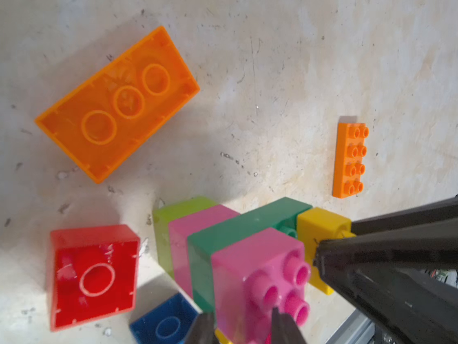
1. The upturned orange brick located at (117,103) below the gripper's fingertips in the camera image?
no
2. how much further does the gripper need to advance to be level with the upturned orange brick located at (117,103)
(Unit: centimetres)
5.0
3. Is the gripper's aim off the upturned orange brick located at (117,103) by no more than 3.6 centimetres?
no
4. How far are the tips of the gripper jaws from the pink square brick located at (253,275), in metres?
0.020
